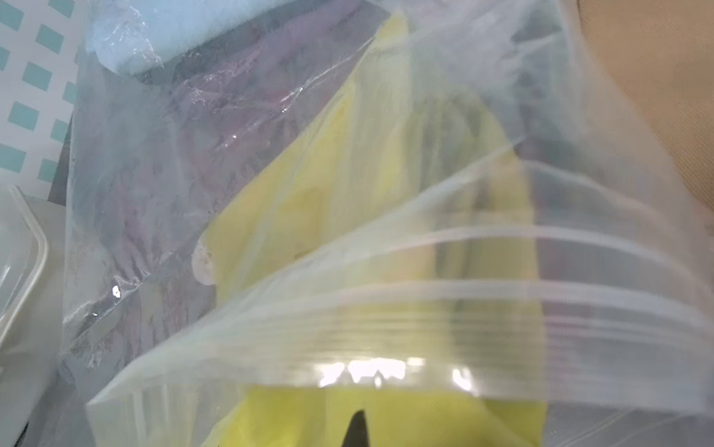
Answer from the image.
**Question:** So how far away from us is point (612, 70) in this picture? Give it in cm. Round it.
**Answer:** 18 cm

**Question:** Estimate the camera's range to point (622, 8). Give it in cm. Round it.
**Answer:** 18 cm

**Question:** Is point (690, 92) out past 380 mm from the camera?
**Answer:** no

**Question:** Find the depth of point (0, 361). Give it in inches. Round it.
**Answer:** 17 in

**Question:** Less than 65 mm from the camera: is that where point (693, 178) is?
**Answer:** no

